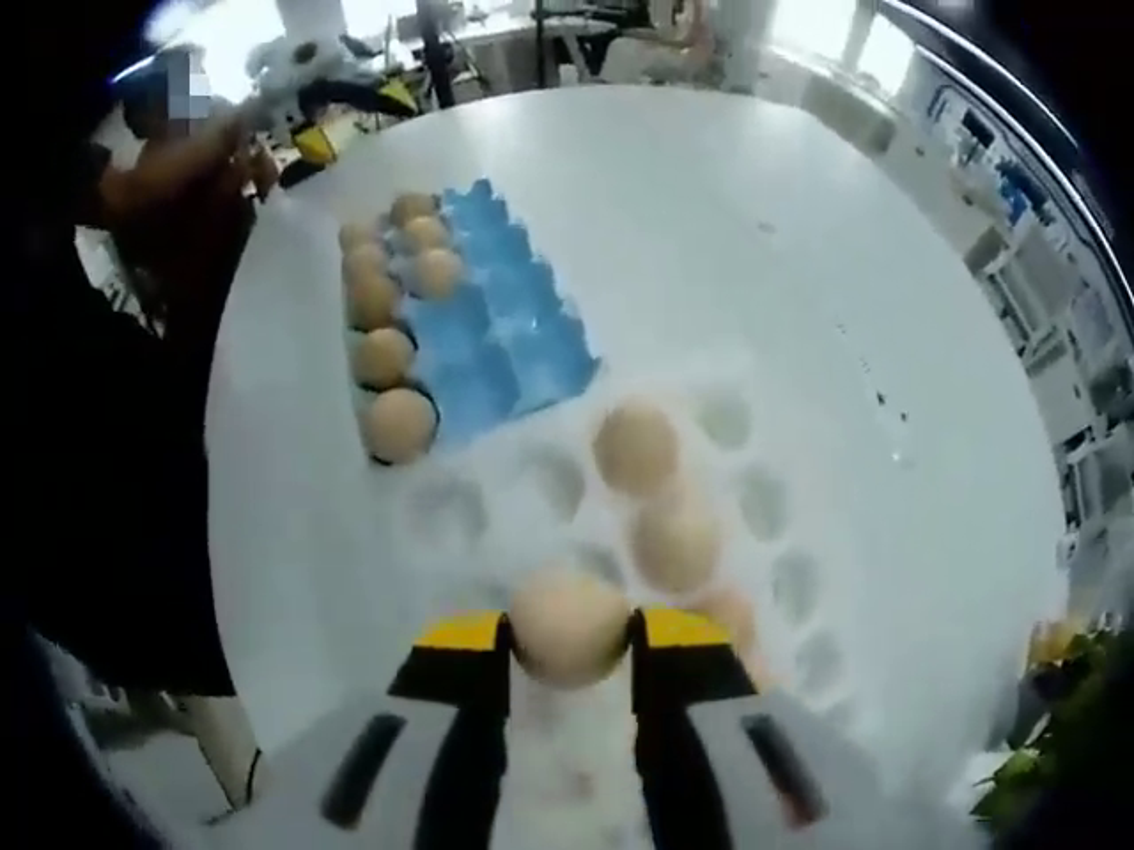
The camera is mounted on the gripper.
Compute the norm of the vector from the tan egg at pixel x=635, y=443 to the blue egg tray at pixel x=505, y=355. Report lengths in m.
0.087 m
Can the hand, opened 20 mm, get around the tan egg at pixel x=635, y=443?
Nope
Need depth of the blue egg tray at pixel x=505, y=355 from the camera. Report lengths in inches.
7.9 in
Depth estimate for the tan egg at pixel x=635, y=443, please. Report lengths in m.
0.169 m
